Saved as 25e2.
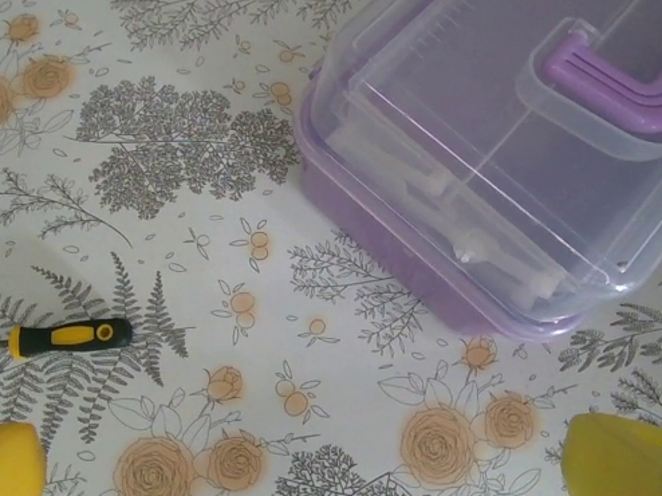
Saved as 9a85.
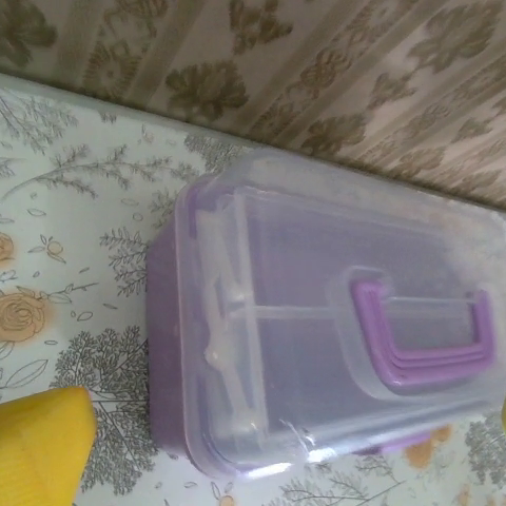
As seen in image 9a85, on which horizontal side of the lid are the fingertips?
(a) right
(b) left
b

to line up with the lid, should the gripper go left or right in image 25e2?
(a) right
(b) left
a

